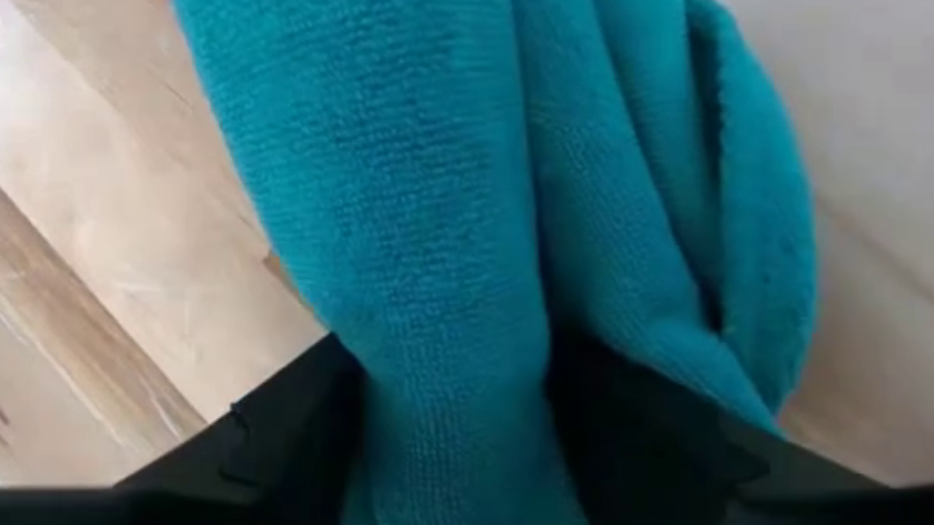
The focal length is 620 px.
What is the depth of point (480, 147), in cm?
8.0
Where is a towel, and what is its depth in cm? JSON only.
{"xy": [425, 139], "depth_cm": 7.9}
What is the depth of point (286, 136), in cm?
8.1
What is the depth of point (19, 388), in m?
0.187
